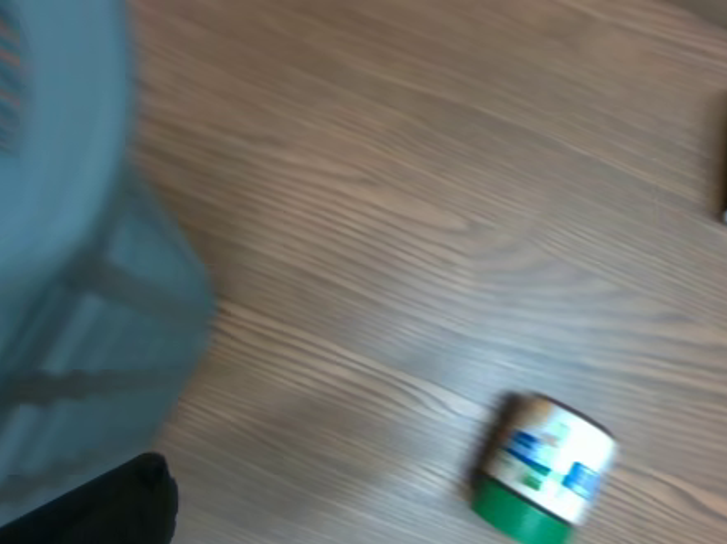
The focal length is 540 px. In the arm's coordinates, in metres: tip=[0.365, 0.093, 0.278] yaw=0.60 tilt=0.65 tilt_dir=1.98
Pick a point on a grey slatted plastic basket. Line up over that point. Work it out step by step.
Grey slatted plastic basket: at (99, 297)
Spot straight below the gripper: (382, 418)
Gap right in the picture: about -0.096 m
Gap up in the picture: about 0.044 m
Picture right, in the arm's axes = (cos(yaw), sin(yaw)) = (cos(0.60), sin(0.60)) = (0.825, 0.565)
Picture up, in the arm's axes = (-sin(yaw), cos(yaw)) = (-0.565, 0.825)
Move = gap right * picture right + gap up * picture up = -0.096 * (0.825, 0.565) + 0.044 * (-0.565, 0.825) = (-0.104, -0.018) m
New position = tip + move = (0.365, 0.093) + (-0.104, -0.018) = (0.261, 0.075) m
Distance to move = sqrt((-0.104)^2 + (-0.018)^2) = 0.106 m
Lined up already (within 0.02 m)? 0.106 >= 0.02, so no
